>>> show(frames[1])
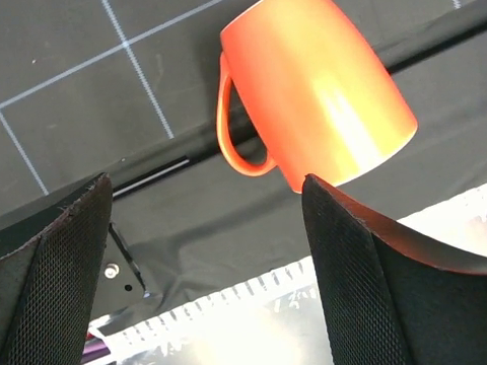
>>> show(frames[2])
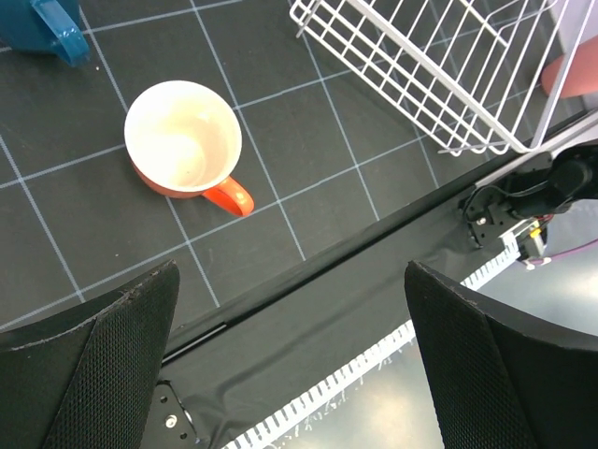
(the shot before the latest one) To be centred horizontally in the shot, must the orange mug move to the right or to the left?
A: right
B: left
B: left
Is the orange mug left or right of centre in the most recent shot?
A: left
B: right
A: left
